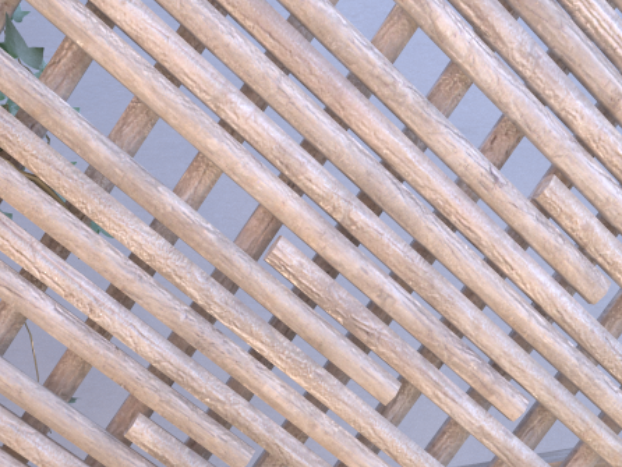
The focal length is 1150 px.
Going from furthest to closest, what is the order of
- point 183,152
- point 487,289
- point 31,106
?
1. point 183,152
2. point 487,289
3. point 31,106

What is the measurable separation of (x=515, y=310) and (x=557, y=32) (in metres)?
0.27

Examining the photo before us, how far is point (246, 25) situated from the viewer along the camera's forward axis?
1.30 metres

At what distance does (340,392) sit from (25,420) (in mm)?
344

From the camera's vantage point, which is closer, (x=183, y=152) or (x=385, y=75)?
(x=385, y=75)

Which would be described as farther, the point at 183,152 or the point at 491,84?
the point at 183,152

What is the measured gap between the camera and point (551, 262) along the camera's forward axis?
1363 millimetres

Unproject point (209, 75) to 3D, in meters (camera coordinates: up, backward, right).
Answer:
(0.14, -1.29, -0.10)

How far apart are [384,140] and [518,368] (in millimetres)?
277

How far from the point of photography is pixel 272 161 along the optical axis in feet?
4.28

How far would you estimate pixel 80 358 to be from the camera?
1.32 meters

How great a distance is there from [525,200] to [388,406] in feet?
0.88

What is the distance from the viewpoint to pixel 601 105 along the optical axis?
4.55ft

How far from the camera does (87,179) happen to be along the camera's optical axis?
1.27 meters

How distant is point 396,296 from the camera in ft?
4.34

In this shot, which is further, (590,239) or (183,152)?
(183,152)

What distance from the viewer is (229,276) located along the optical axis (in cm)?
130

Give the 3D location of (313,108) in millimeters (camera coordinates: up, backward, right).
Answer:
(114, -1310, 4)

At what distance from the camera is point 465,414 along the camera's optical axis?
1.34 meters

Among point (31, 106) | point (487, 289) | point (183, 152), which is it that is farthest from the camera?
point (183, 152)

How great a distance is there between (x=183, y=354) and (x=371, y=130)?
298 mm

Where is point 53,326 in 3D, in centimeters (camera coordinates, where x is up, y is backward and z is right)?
(-9, -126, -26)

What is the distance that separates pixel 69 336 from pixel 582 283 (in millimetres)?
564
